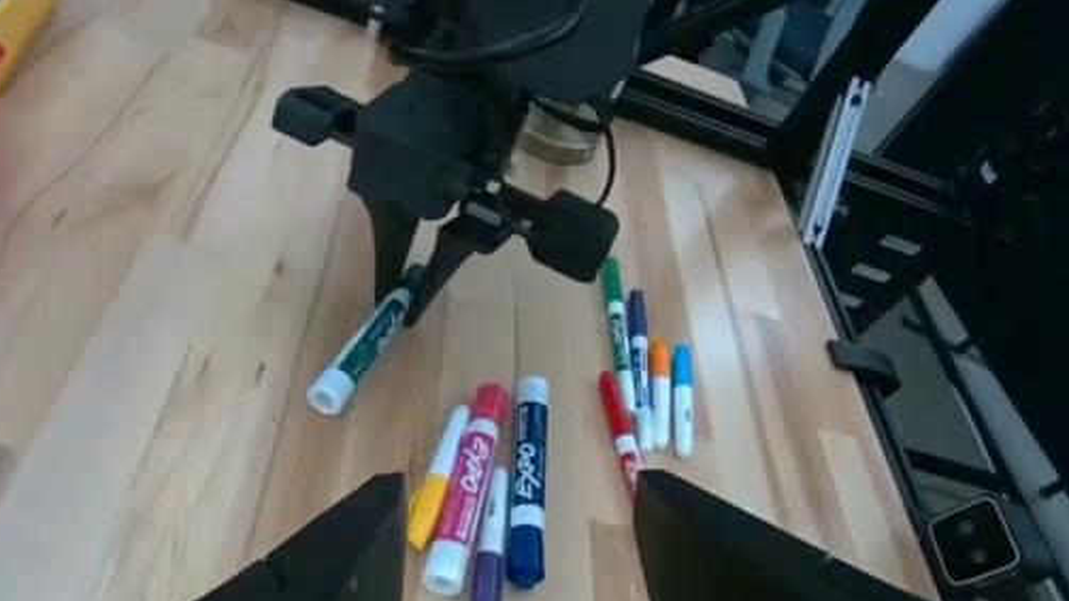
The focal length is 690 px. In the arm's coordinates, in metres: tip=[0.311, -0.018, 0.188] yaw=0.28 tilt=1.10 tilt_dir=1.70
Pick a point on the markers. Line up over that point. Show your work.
Markers: pixel (492, 497)
Going straight down, the gripper lands: below the picture
Offset right in the picture ≈ 0.055 m
Offset up in the picture ≈ 0.127 m
Picture right, in the arm's axes = (cos(yaw), sin(yaw)) = (cos(0.28), sin(0.28)) = (0.961, 0.276)
Picture up, in the arm's axes = (-sin(yaw), cos(yaw)) = (-0.276, 0.961)
Move = offset right × picture right + offset up × picture up = 0.055 × (0.961, 0.276) + 0.127 × (-0.276, 0.961) = (0.018, 0.137) m
Goal = tip + move = (0.311, -0.018) + (0.018, 0.137) = (0.329, 0.119) m
Distance to move = √(0.018² + 0.137²) = 0.138 m
Lined up to begin with (within 0.02 m)? 0.138 ≥ 0.02, so no
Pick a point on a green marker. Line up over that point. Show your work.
Green marker: pixel (365, 346)
Going straight down, the gripper lands: below the picture
Offset right in the picture ≈ -0.018 m
Offset up in the picture ≈ 0.192 m
Picture right, in the arm's axes = (cos(yaw), sin(yaw)) = (cos(0.28), sin(0.28)) = (0.961, 0.276)
Picture up, in the arm's axes = (-sin(yaw), cos(yaw)) = (-0.276, 0.961)
Move = offset right × picture right + offset up × picture up = -0.018 × (0.961, 0.276) + 0.192 × (-0.276, 0.961) = (-0.070, 0.180) m
Goal = tip + move = (0.311, -0.018) + (-0.070, 0.180) = (0.241, 0.162) m
Distance to move = √((-0.070)² + 0.180²) = 0.193 m
Lined up to begin with (within 0.02 m)? 0.193 ≥ 0.02, so no
